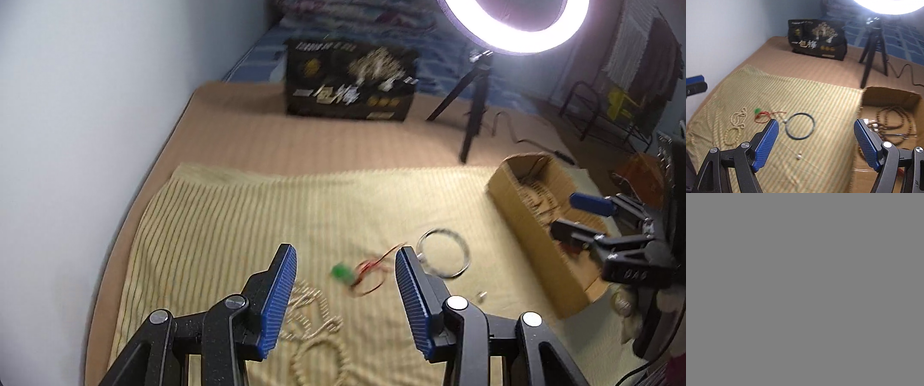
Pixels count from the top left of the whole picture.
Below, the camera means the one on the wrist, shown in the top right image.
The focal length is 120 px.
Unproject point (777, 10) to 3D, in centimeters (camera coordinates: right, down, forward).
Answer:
(-17.9, -50.1, 57.5)

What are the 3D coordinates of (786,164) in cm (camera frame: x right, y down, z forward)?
(-4.2, 14.2, 22.2)

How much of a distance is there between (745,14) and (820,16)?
770 mm

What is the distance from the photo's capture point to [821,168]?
0.206m

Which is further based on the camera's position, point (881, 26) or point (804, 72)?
point (804, 72)

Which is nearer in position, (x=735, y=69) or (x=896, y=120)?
(x=896, y=120)

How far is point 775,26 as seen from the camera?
0.626 metres

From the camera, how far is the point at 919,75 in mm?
304

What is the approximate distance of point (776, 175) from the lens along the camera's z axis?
20.9cm

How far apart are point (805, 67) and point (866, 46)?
0.729 ft

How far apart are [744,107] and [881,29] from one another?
1.483ft

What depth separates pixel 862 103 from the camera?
26.9 centimetres

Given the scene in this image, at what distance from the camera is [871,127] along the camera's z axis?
0.748 ft

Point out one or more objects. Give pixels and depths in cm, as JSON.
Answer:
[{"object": "striped cloth", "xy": [818, 95], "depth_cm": 32.8}]

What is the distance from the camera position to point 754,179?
0.049 m

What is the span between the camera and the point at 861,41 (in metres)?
0.536

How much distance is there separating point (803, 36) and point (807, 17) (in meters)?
0.564
